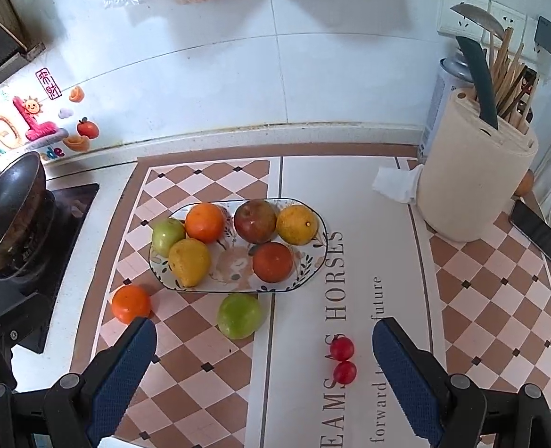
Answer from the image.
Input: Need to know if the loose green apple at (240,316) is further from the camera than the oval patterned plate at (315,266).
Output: No.
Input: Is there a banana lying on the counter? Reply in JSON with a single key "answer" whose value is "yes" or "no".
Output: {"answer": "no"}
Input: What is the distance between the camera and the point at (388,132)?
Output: 53.3 centimeters.
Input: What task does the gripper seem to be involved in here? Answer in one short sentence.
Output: It seems to be gathering fruit onto a plate.
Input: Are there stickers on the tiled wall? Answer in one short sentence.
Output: Yes, there are stickers on the tiled wall.
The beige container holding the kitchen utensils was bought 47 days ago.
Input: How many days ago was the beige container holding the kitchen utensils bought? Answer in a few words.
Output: 47 days ago
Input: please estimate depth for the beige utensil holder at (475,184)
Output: 32.2 centimeters.
